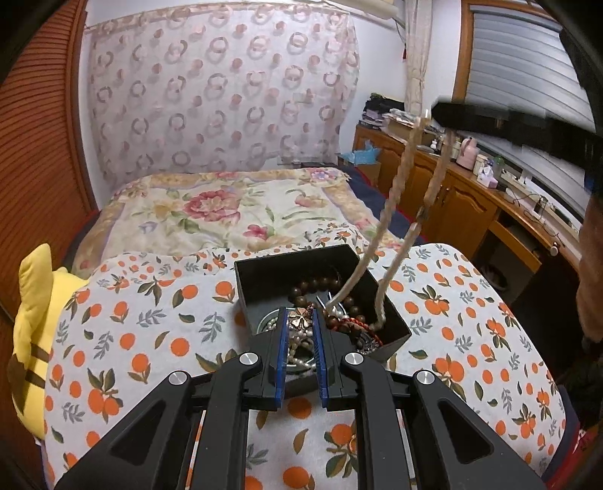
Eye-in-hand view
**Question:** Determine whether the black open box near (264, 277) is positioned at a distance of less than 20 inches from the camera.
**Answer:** Yes

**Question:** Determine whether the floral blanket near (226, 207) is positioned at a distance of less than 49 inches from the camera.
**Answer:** Yes

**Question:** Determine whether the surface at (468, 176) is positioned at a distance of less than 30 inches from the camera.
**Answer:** No

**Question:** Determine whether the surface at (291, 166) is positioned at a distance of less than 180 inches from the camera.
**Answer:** Yes

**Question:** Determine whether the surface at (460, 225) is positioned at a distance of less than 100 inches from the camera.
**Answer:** Yes

